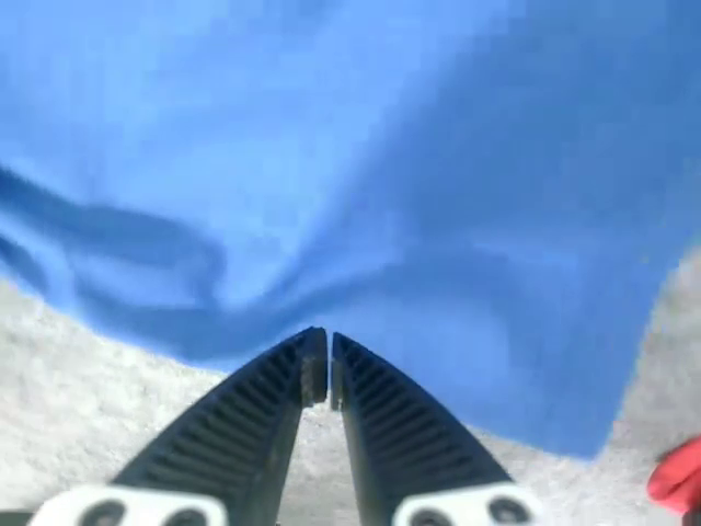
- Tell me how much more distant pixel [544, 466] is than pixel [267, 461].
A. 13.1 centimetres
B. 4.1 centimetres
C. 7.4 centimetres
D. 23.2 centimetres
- A. 13.1 centimetres
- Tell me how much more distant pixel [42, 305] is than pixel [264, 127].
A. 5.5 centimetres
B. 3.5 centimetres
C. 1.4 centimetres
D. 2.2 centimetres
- A. 5.5 centimetres
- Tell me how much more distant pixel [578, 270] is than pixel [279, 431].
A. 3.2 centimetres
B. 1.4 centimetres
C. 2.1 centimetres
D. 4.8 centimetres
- D. 4.8 centimetres
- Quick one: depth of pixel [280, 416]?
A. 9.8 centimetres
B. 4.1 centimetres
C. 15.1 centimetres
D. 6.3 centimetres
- A. 9.8 centimetres
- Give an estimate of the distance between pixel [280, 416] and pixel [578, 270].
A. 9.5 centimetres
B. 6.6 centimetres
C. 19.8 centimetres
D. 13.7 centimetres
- A. 9.5 centimetres
